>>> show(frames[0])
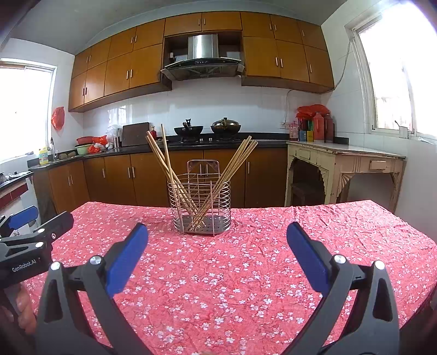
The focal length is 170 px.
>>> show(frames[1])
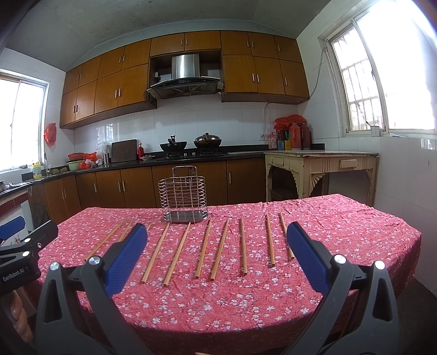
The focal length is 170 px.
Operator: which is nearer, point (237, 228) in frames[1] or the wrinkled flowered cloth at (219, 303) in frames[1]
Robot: Looks like the wrinkled flowered cloth at (219, 303) in frames[1].
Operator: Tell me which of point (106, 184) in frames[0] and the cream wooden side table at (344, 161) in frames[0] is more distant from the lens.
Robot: My answer is point (106, 184) in frames[0].
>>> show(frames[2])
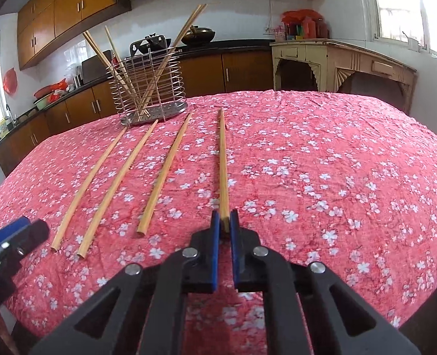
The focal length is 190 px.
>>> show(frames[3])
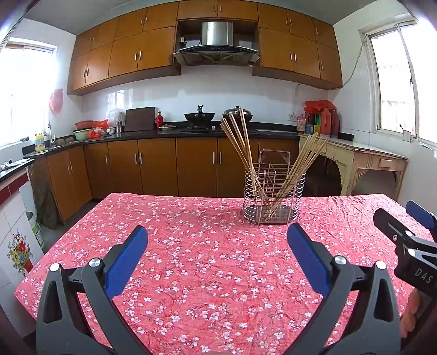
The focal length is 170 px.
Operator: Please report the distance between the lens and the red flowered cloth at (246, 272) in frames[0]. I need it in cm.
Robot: Depth: 26.7 centimeters.
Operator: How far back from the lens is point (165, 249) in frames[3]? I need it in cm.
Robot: I'd estimate 30.0 centimeters.
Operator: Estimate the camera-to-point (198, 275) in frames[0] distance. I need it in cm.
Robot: I'd estimate 26.3 centimeters.
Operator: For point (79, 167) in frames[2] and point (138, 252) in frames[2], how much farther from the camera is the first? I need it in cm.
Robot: Looks like 11.2 centimeters.
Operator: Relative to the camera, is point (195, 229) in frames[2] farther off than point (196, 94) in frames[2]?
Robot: nope
